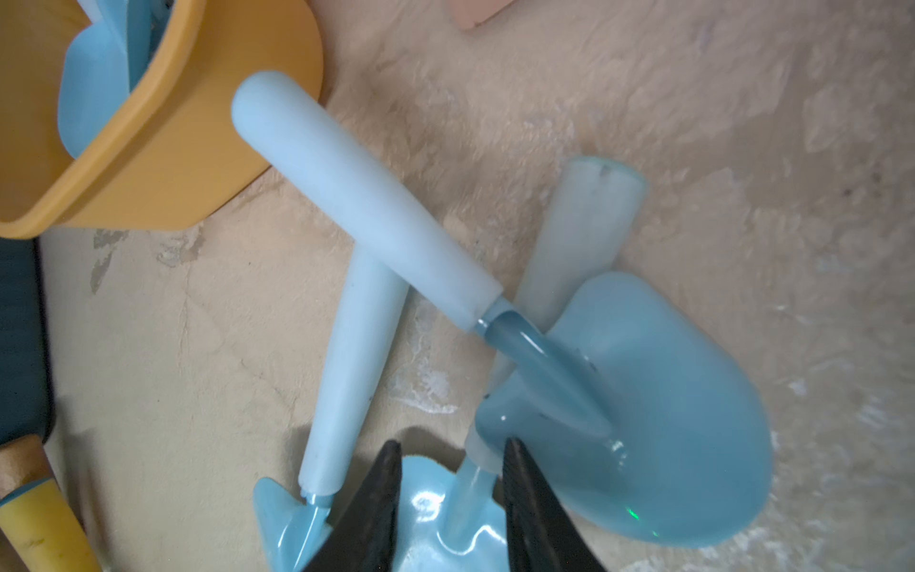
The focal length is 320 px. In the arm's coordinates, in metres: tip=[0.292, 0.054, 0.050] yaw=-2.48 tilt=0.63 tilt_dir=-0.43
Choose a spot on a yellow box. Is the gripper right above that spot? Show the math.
Yellow box: pixel (167, 161)
Going straight down, the gripper lands at: (472, 441)
Error right in the image ≈ -0.112 m
Error up in the image ≈ 0.094 m
Image right, in the arm's axes = (cos(yaw), sin(yaw)) = (cos(-2.48), sin(-2.48)) = (-0.789, -0.614)
Image up, in the arm's axes = (-sin(yaw), cos(yaw)) = (0.614, -0.789)
Move = error right × image right + error up × image up = -0.112 × (-0.789, -0.614) + 0.094 × (0.614, -0.789) = (0.146, -0.005) m
New position = tip + move = (0.292, 0.054) + (0.146, -0.005) = (0.438, 0.049) m
Length of the move = √(0.146² + (-0.005)²) = 0.146 m
Lined up (within 0.02 m)? 0.146 ≥ 0.02, so no
